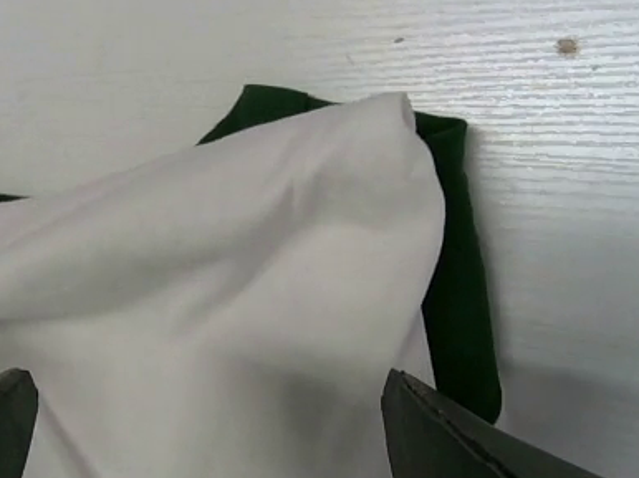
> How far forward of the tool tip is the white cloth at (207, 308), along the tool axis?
~0.075 m
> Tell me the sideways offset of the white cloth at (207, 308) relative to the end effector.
left by 0.005 m
